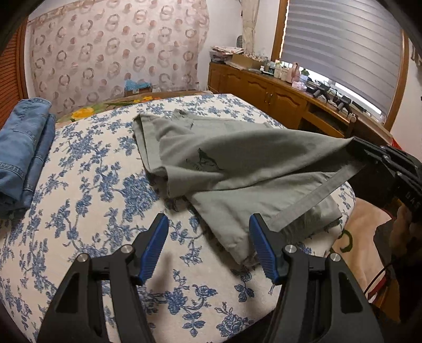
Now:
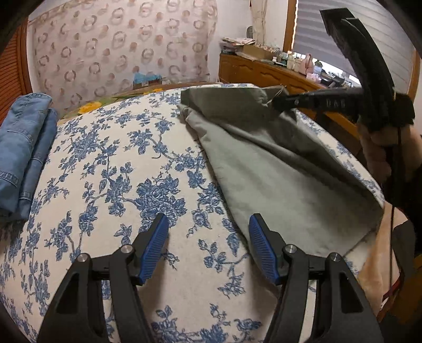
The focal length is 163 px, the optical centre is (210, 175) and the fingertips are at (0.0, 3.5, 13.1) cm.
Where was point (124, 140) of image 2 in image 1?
[115, 144]
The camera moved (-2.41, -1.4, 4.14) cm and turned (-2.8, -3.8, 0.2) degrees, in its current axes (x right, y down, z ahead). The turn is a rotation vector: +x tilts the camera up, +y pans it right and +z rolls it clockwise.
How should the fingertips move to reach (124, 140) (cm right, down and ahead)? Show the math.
Match in image 1: (115, 144)
Lens distortion: too large to triangulate
Depth by eye ≈ 20.2 cm
Right of the camera ≈ -12.0 cm
Down from the camera ≈ -4.8 cm
From the fingertips = (right, down, depth) - fingertips = (-12.0, -4.8, 20.2) - (0.0, 3.5, 13.1) = (-12.0, -8.3, 7.1) cm
Between the fingers? no
